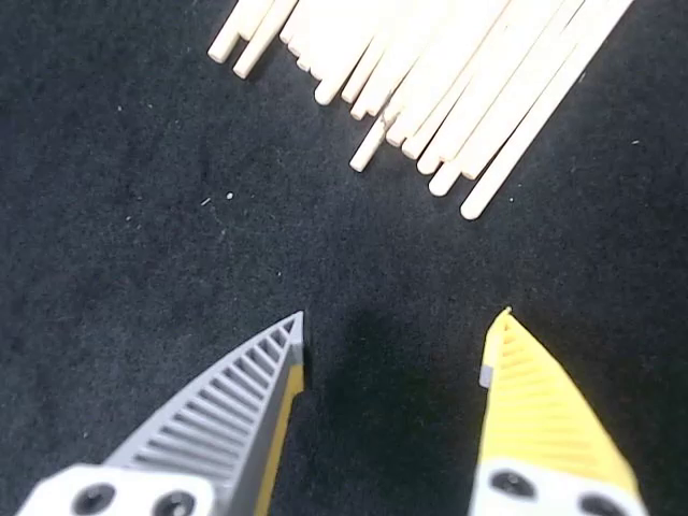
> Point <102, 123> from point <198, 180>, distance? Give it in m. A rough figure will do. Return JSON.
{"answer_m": 0.04}
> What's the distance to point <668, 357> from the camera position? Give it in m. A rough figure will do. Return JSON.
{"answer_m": 0.13}
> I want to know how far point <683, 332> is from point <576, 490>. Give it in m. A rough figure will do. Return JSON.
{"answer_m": 0.09}
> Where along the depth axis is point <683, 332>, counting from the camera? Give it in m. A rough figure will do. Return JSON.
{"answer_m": 0.13}
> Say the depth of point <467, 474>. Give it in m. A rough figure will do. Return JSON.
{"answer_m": 0.13}
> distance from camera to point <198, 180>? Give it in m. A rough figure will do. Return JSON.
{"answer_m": 0.16}
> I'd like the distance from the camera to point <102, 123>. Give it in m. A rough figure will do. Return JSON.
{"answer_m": 0.16}
